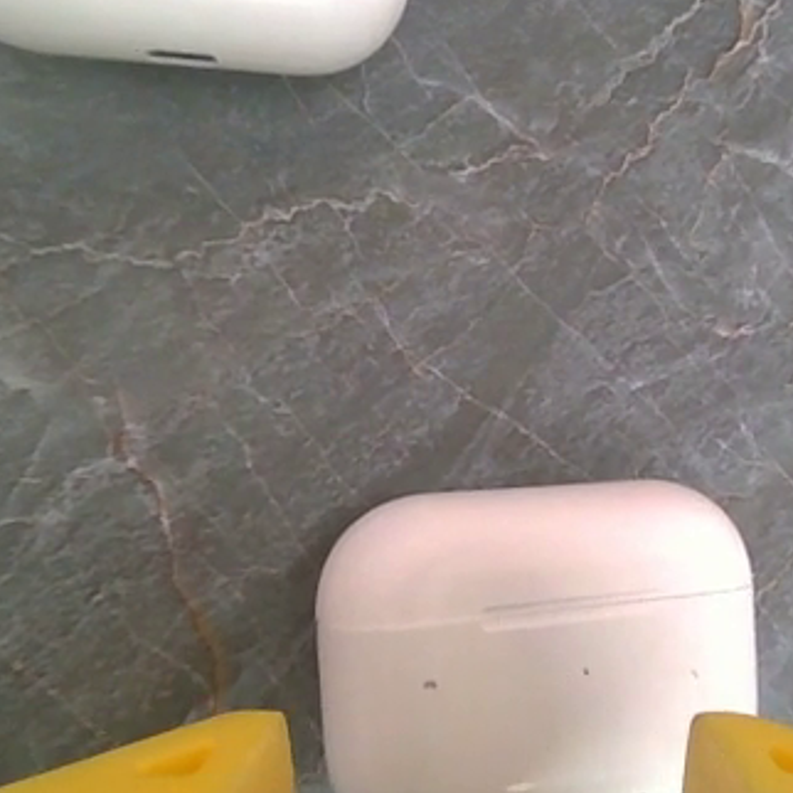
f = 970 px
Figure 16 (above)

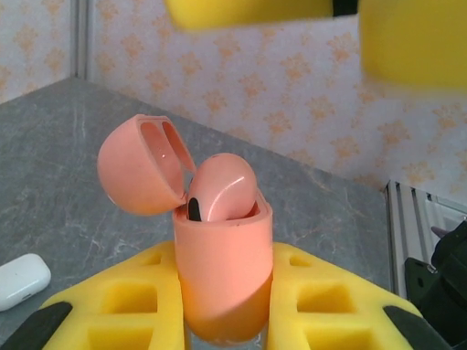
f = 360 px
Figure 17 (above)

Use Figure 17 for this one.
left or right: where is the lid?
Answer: Left
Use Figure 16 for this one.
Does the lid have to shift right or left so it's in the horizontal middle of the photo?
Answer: Left
